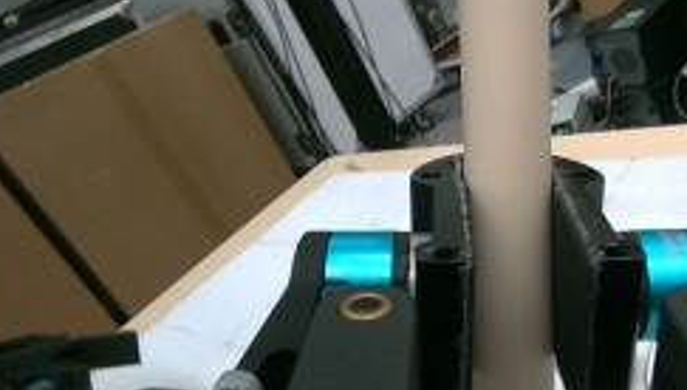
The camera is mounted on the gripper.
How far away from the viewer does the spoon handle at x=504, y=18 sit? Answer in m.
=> about 0.086 m
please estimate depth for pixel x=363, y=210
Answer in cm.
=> about 62.4 cm
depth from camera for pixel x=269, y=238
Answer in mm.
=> about 685 mm
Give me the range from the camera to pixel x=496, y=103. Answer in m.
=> about 0.088 m
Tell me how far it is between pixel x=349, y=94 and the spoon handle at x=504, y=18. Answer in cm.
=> about 152.5 cm
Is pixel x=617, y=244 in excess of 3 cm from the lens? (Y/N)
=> Y
